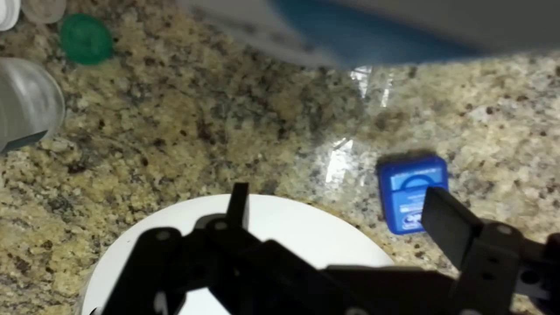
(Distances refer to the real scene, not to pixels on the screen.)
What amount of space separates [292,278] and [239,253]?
1.9 cm

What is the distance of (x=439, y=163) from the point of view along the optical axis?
19.8cm

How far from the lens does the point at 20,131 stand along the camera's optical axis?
193mm

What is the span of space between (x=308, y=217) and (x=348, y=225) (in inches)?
1.18

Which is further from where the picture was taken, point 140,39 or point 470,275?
point 140,39

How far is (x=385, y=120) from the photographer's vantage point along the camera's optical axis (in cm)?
20.9

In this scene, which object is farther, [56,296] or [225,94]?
[56,296]

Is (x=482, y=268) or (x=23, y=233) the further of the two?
(x=23, y=233)

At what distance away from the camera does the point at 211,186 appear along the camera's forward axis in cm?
23.7

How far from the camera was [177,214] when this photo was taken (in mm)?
249

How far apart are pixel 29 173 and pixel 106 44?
0.125 m

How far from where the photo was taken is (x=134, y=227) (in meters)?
0.256

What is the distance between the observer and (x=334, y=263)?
252 millimetres

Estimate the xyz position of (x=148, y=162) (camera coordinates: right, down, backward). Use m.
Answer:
(-0.096, 0.003, -0.236)

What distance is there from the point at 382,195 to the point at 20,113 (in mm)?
229

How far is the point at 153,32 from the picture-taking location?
207 mm

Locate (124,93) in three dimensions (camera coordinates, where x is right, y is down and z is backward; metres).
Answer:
(-0.107, -0.045, -0.221)

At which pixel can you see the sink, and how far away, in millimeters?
(289, 218), 242 millimeters
